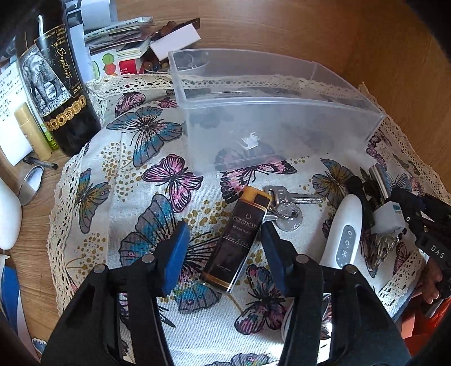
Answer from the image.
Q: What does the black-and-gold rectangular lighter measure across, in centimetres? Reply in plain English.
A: About 2.1 centimetres.
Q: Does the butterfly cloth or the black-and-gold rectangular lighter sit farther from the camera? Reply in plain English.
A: The butterfly cloth is the more distant one.
